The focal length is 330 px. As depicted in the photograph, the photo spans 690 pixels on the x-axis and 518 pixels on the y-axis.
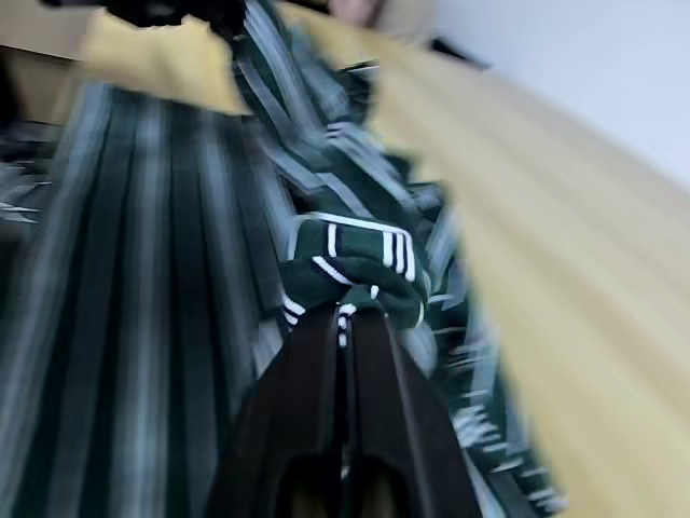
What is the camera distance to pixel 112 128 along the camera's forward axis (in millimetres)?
234

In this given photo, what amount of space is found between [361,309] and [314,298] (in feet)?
0.08

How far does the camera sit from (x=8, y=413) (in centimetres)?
11.5

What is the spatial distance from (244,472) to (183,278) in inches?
5.51

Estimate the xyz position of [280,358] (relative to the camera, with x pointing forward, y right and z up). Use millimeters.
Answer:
(69, -14, -17)

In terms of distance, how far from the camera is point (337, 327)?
0.247 feet

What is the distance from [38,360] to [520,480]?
20.5 cm

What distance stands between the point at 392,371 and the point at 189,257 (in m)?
0.16

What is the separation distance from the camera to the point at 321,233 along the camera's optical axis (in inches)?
4.29

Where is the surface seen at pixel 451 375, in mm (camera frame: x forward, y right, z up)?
(158, 51, -46)

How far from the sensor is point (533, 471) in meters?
0.15

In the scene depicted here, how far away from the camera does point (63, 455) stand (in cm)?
11.2

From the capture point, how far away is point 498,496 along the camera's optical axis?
0.427ft

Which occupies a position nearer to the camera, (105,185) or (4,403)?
(4,403)

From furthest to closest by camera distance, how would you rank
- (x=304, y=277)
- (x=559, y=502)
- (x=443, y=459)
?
1. (x=559, y=502)
2. (x=304, y=277)
3. (x=443, y=459)

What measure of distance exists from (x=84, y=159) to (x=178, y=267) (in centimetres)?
10.8

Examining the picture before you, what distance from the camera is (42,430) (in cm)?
11.5

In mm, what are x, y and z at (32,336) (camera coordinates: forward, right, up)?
(134, -130, -23)

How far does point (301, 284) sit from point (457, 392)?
0.10m

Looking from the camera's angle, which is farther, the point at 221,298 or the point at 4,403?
the point at 221,298

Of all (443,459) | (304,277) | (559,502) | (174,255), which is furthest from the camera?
(174,255)

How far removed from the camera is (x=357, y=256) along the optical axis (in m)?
0.10

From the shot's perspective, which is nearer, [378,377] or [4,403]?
[378,377]
